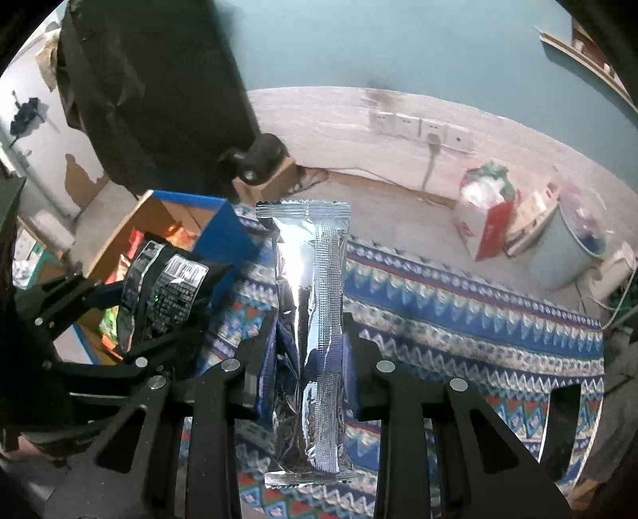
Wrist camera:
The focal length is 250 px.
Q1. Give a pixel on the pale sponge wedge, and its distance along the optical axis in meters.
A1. I don't see the pale sponge wedge anywhere in the frame.

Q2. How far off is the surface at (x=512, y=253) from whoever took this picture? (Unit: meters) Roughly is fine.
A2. The depth is 0.63 meters.

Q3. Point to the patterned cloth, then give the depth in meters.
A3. (x=459, y=315), 0.28 meters

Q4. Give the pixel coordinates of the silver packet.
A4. (x=311, y=339)

